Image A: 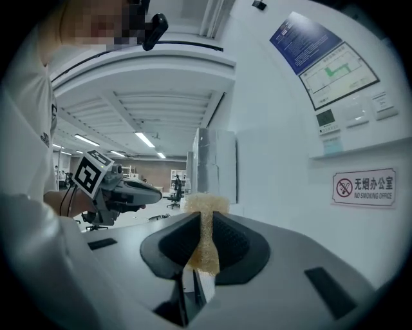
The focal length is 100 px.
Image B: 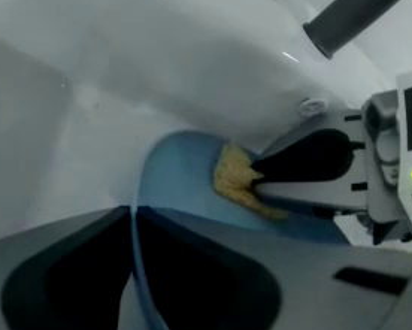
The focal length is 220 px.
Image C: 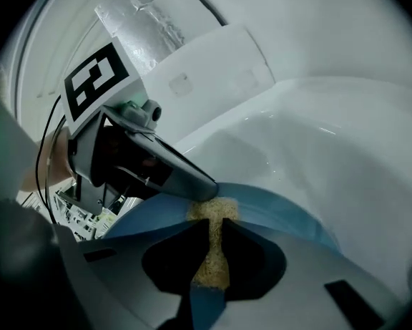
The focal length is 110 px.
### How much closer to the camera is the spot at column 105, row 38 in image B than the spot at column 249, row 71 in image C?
106 mm

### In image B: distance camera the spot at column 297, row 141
~227 mm

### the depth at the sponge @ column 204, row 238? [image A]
~100 mm

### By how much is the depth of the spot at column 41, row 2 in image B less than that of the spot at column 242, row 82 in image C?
177 mm

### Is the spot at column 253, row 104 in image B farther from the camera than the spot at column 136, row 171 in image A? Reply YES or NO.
NO

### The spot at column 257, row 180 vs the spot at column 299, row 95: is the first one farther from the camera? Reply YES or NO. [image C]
YES

